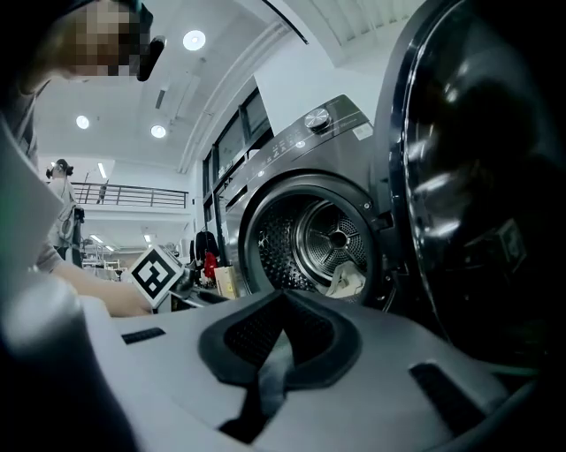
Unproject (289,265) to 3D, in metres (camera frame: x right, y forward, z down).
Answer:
(0.040, 0.725, 0.227)

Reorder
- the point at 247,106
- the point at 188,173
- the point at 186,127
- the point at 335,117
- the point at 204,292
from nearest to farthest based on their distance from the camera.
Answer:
the point at 204,292 < the point at 335,117 < the point at 247,106 < the point at 186,127 < the point at 188,173

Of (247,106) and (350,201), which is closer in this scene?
(350,201)

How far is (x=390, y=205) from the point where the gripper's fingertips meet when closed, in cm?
17.3

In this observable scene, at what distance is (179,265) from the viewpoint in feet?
0.551

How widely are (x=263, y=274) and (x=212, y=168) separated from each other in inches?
168.65

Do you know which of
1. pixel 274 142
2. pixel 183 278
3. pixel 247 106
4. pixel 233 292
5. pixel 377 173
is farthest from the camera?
pixel 247 106

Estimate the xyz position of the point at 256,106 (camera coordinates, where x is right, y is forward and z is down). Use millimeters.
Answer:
(-633, 2616, -2934)

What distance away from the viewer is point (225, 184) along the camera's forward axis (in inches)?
119.46

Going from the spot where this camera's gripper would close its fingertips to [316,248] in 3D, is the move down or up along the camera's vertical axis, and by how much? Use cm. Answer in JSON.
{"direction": "down", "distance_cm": 9.2}

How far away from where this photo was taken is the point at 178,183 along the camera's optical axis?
15.027ft

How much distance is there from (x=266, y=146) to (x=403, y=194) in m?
0.386

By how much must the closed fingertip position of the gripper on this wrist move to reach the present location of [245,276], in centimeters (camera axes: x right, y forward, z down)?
(-12.9, 35.3, 13.8)

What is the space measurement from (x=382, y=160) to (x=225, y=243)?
3.336 metres

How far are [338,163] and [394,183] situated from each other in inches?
5.61

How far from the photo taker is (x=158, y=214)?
3693 millimetres

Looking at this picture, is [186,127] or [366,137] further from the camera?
[186,127]

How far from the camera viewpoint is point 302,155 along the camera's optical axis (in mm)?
299

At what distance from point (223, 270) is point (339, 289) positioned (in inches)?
43.92

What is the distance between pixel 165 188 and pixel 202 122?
289.2 cm

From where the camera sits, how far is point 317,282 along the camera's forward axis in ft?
2.370

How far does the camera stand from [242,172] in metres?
0.464

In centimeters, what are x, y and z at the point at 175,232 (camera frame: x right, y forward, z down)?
(-412.7, 432.8, 30.4)

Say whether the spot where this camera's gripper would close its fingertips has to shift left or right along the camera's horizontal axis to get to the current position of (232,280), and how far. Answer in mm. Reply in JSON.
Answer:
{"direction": "left", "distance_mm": 455}

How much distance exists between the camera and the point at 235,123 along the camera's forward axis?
3176 millimetres

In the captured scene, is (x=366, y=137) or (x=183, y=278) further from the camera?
(x=366, y=137)

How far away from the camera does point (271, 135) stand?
214.7cm
